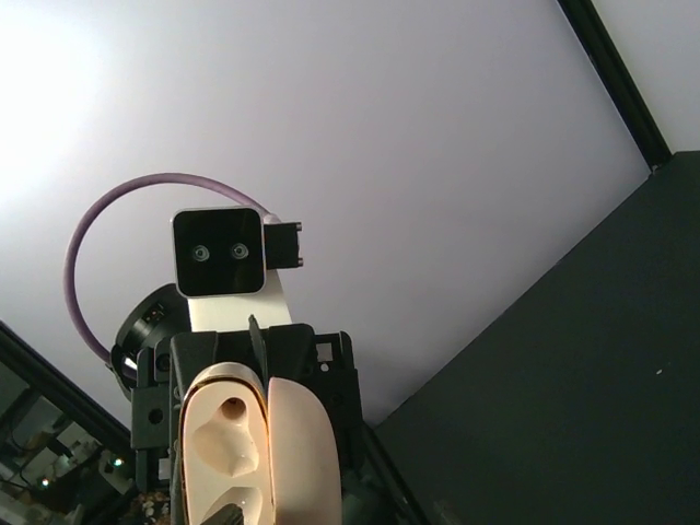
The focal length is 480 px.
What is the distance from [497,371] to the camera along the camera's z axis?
706 millimetres

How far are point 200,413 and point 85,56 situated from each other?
26.44 inches

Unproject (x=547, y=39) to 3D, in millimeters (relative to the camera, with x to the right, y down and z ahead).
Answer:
(322, -364, 787)

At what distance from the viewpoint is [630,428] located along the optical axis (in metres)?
0.509

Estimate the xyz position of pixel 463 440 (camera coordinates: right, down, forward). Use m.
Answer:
(0.152, 0.239, 0.644)

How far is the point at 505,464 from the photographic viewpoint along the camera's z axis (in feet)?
1.873

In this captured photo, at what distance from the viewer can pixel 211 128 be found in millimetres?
672

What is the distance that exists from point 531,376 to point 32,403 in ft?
2.827

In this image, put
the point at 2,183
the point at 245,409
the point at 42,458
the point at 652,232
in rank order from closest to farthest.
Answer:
the point at 245,409
the point at 2,183
the point at 652,232
the point at 42,458

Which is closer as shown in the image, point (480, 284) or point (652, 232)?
point (652, 232)

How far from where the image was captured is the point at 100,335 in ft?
2.274

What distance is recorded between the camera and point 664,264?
659 millimetres

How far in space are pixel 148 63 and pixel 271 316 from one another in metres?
0.564

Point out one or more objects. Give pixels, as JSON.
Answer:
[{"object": "earbud", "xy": [232, 512]}]

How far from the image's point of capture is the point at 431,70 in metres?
0.743

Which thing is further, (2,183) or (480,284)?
(480,284)

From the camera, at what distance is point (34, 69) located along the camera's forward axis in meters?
0.600

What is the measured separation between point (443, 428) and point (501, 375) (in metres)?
0.112
